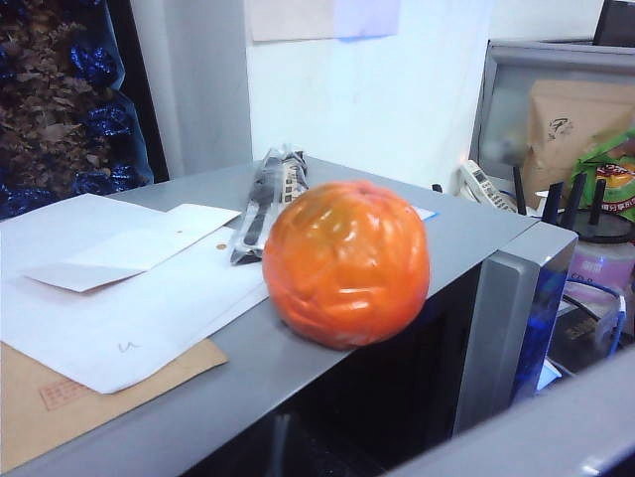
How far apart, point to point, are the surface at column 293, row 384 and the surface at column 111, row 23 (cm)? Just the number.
50.2
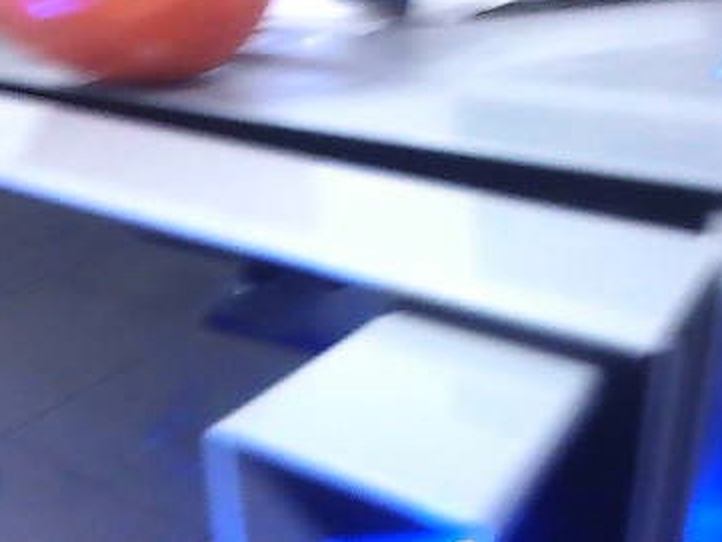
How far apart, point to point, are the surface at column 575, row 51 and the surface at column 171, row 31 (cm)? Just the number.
10.5
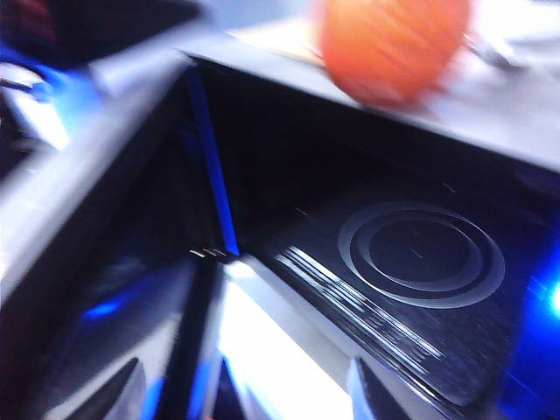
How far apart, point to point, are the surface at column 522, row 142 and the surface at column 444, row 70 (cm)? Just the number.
4.5
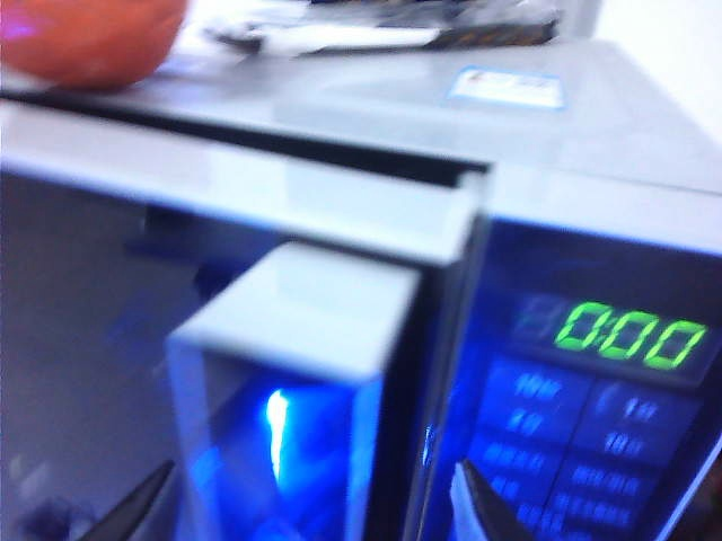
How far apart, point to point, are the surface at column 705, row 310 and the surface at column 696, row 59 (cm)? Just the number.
41.0
